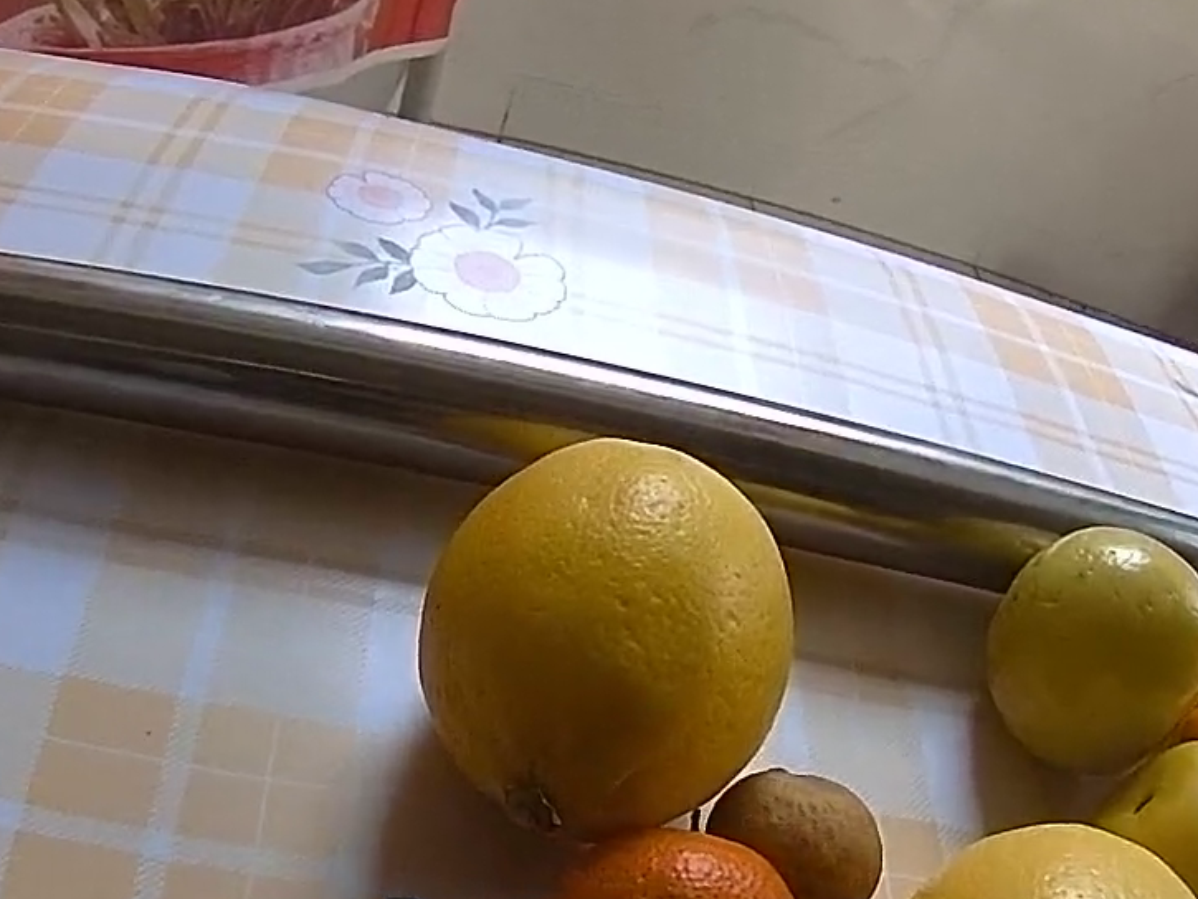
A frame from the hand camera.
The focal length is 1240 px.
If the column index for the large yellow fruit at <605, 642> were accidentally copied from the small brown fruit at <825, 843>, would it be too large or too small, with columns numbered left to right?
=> Too large.
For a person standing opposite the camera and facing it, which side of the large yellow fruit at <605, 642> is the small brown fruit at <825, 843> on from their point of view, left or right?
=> Left.
